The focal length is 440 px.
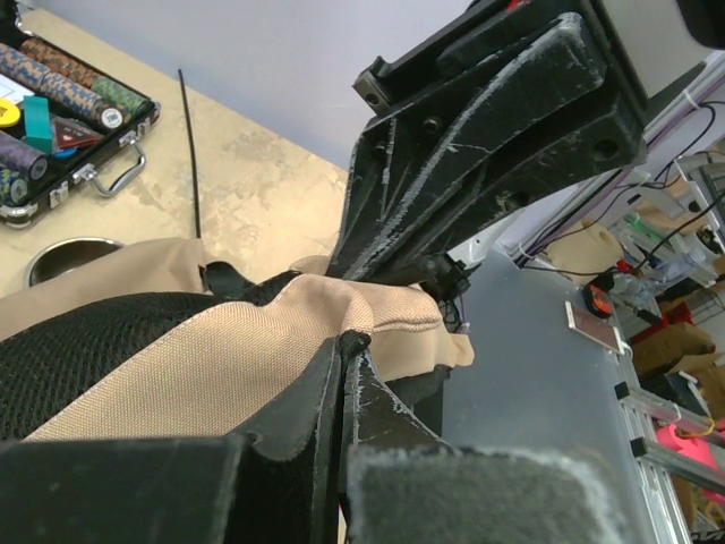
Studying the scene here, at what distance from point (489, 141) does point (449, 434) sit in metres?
0.530

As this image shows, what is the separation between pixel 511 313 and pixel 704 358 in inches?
81.54

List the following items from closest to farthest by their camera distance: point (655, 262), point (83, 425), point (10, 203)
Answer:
point (83, 425)
point (10, 203)
point (655, 262)

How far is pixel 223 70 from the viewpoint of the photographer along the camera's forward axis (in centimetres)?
79.2

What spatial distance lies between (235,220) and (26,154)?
0.836 feet

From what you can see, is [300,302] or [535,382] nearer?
[300,302]

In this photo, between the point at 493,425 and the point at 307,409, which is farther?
the point at 493,425

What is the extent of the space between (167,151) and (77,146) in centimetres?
12.6

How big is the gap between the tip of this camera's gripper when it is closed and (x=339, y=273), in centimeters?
3.3

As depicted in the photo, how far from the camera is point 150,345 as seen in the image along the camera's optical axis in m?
0.146

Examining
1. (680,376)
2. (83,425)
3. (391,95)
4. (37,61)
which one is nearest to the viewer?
(83,425)

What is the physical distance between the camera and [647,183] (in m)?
0.825

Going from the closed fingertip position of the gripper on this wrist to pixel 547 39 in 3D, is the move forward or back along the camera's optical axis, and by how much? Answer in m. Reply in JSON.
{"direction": "back", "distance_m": 0.023}

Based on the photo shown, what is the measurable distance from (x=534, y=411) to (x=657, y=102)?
64.7 centimetres

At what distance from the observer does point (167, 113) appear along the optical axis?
0.726 meters

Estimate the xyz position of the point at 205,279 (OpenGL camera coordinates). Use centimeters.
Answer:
(-19.7, -0.5, -52.8)

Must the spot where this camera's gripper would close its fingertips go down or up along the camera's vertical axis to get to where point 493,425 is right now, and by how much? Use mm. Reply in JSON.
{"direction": "down", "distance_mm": 197}

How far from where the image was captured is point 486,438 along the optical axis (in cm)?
63.0

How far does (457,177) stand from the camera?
0.507 feet

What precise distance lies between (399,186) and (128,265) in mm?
416

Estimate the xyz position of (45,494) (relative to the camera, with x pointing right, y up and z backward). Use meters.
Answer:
(-0.024, -0.016, -0.032)

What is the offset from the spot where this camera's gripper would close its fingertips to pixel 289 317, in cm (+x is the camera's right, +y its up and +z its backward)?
(-2.0, 0.9, -0.9)

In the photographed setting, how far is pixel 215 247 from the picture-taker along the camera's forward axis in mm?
609

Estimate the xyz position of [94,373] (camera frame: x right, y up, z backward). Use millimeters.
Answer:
(-92, -33, -145)

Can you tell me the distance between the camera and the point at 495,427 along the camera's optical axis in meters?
0.650

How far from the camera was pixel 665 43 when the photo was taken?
135mm

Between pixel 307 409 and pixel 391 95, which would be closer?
pixel 307 409
